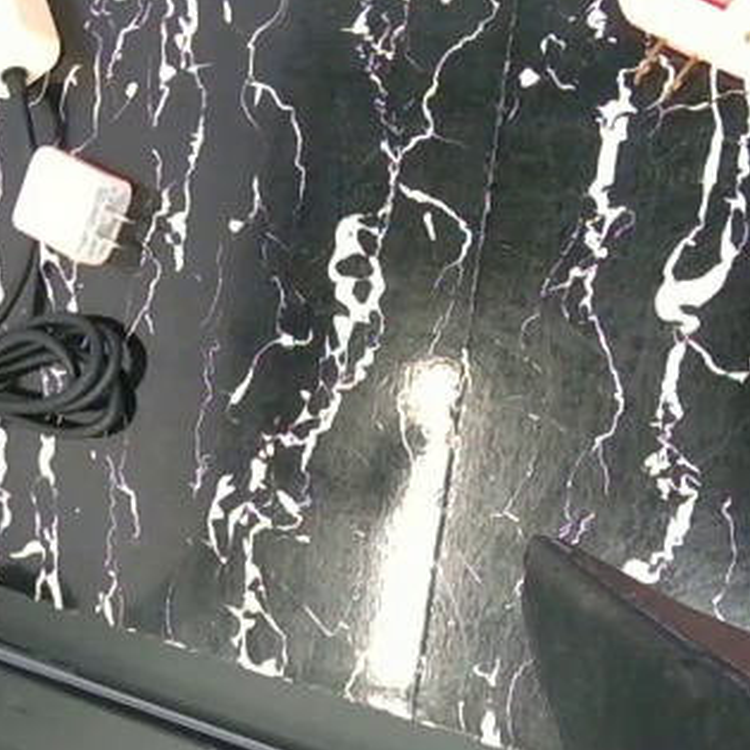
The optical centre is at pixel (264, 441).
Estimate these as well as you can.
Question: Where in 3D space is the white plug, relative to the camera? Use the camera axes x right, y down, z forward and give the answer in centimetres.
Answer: (-8.7, -10.5, 42.7)

